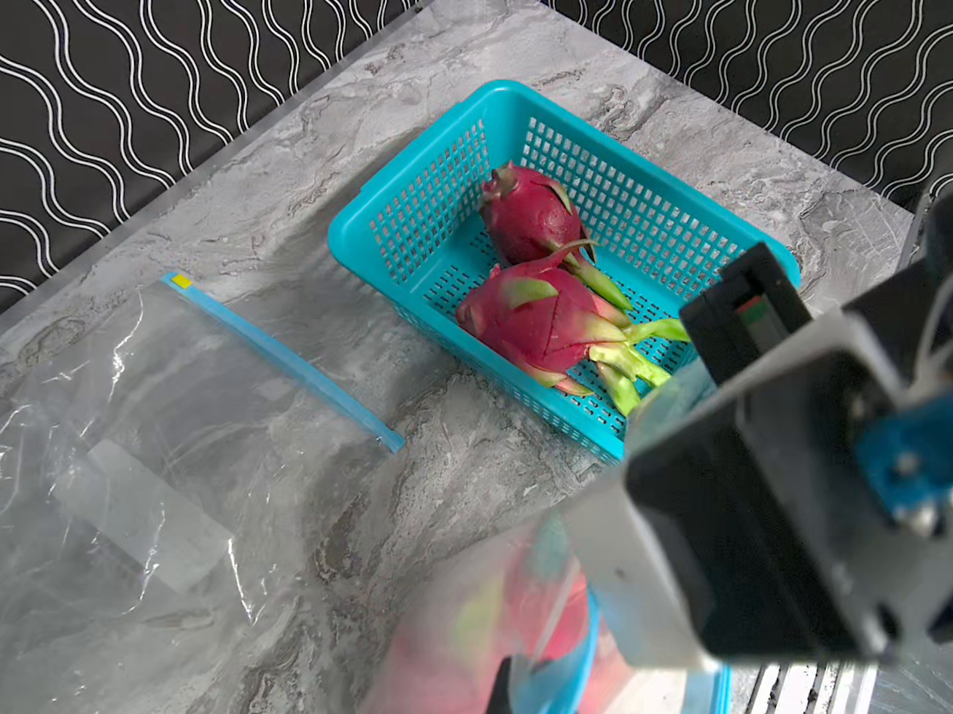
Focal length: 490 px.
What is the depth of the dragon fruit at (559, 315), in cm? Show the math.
True span ≈ 14.3 cm
Endpoints: (505, 268), (634, 380)
Span in the image = √((634 − 505)² + (380 − 268)²) = 171 px
Distance = focal length × true span / span in the image = 490 × 14.3 / 171 = 41.0 cm
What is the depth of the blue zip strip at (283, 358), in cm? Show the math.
True span ≈ 27.6 cm
Endpoints: (169, 273), (402, 446)
Span in the image = √((402 − 169)² + (446 − 273)²) = 290 px
Distance = focal length × true span / span in the image = 490 × 27.6 / 290 = 46.6 cm
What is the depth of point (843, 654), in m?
0.07
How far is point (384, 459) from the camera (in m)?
0.44
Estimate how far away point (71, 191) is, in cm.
46.0
